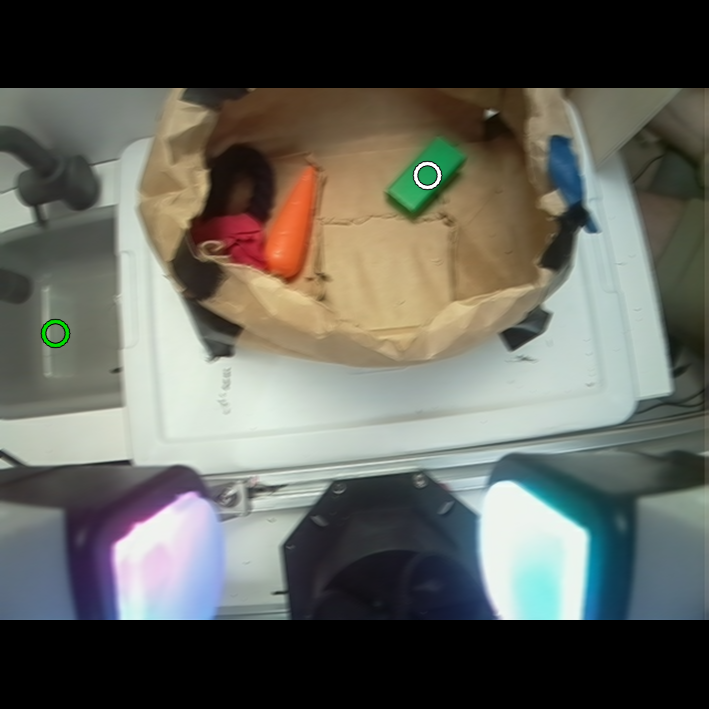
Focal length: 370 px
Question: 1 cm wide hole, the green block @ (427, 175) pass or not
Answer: Nope.

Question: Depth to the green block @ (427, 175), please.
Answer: Around 27.7 cm.

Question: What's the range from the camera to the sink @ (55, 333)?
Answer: Around 34.0 cm.

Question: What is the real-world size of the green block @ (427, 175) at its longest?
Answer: Around 6.7 cm.

